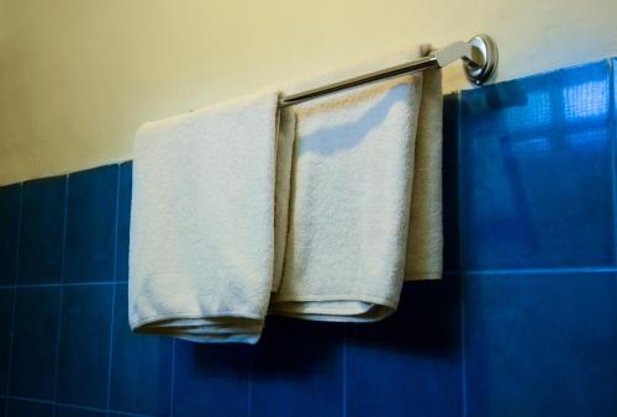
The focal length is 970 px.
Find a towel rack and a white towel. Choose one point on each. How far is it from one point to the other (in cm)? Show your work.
Towel rack: pixel (467, 52), depth ≈ 114.1 cm
White towel: pixel (364, 196), depth ≈ 113.8 cm
Gap across the image ≈ 20.8 cm
Depth gap = 114.1 − 113.8 = 0.3 cm
Total distance = √(gap across the image² + depth gap²) = √(20.8² + 0.3²) = 20.8 cm
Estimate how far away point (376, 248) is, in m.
1.106
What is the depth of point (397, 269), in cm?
108.9
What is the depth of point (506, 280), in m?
1.127
